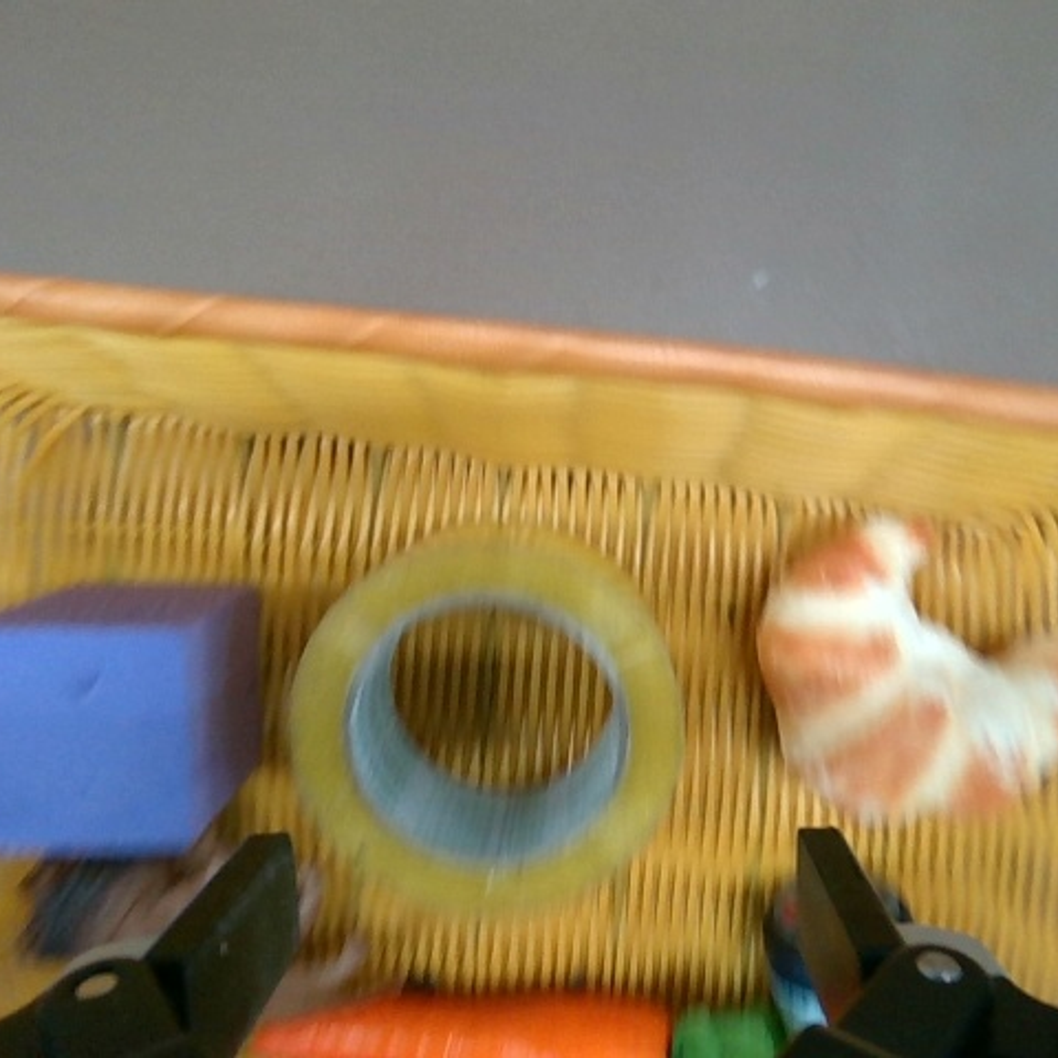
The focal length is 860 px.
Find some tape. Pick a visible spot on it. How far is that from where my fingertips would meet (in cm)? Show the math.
Where the fingertips would meet: at (548, 843), depth ≈ 16.4 cm
Tape: at (455, 847), depth ≈ 25.0 cm
Ahead = object depth − fingertip depth = 25.0 − 16.4 = 8.6 cm
Right of the fingertips ≈ -3.3 cm
Down from the fingertips ≈ 3.3 cm
Distance = √(ahead² + right² + down²) = √(8.6² + (-3.3)² + 3.3²) = 9.8 cm
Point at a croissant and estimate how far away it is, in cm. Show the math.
Pixel: (904, 726)
Opposite edges: (775, 587), (1036, 785)
Span in pixels = √((1036 − 775)² + (785 − 587)²) = 328 px
True span ≈ 9.5 cm
Distance from the camera = focal length × true span / span in pixels = 860 × 9.5 / 328 = 24.9 cm
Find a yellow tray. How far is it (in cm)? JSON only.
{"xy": [93, 430], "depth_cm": 26.5}
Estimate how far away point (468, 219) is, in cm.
27.1
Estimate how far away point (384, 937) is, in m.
0.296
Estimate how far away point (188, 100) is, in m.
0.266
